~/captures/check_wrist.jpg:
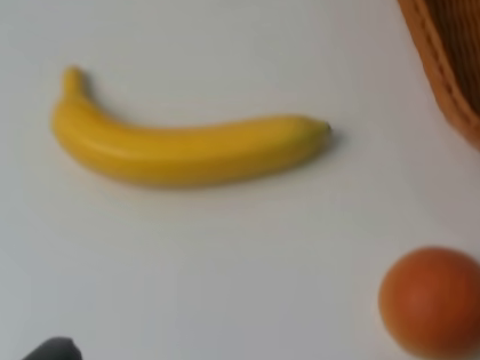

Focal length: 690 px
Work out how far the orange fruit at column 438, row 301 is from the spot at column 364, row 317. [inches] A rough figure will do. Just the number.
2
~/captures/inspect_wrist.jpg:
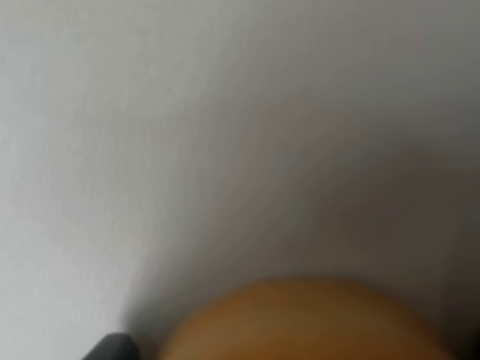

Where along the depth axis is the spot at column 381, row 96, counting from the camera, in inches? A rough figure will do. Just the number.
4
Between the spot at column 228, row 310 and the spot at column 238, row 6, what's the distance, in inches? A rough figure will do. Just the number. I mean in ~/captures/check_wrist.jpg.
9
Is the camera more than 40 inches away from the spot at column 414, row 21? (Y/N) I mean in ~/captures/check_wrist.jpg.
N
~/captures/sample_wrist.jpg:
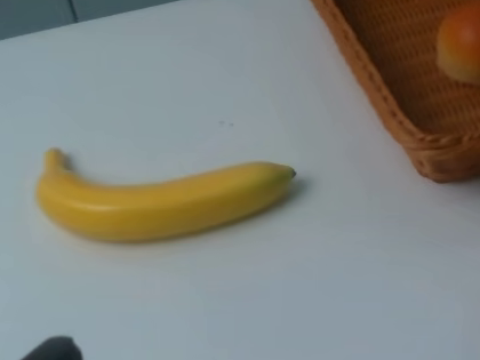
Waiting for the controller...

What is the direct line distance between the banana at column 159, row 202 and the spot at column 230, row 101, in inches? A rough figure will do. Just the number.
5
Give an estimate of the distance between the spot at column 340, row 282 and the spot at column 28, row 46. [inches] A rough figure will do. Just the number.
15
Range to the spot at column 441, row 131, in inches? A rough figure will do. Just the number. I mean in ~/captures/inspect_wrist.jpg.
4
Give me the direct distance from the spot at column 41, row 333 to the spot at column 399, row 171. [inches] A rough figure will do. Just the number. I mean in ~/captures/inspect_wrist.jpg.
3
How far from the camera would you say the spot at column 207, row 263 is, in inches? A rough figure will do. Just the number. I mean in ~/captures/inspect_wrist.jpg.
5
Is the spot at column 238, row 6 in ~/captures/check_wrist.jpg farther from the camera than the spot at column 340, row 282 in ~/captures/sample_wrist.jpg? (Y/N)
Y
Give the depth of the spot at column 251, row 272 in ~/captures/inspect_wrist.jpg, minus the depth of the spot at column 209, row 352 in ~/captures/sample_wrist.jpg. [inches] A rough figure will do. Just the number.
-12
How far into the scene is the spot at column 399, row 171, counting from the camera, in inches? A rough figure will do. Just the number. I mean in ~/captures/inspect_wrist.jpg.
4
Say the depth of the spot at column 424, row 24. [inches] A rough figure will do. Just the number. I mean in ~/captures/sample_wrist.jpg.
23
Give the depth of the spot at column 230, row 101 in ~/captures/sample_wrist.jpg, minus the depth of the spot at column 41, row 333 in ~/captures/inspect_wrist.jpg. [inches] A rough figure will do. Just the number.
18
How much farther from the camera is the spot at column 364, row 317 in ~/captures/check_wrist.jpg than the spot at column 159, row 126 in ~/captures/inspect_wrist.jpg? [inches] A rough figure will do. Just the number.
12
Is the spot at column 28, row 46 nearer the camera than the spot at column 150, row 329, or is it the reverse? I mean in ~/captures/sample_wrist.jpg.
spot at column 150, row 329
